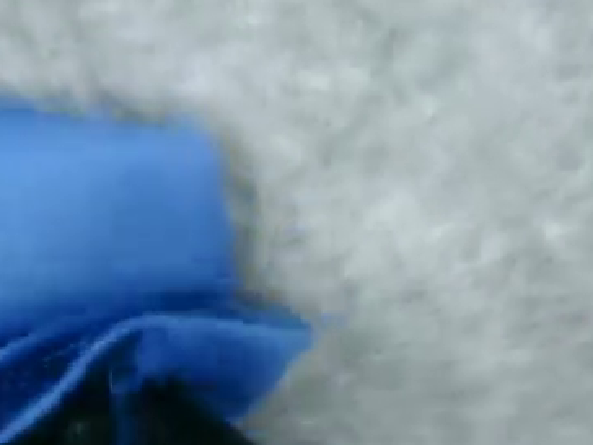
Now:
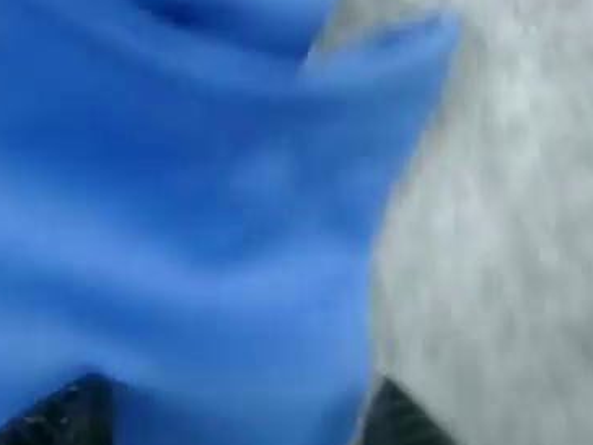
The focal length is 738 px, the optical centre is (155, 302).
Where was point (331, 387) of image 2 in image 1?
out of view
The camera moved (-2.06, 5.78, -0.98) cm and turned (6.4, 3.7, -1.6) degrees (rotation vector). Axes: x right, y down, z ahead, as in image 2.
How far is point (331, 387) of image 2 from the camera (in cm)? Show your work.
In image 1: out of view, so can't triangulate
Depth ~ 14.4 cm
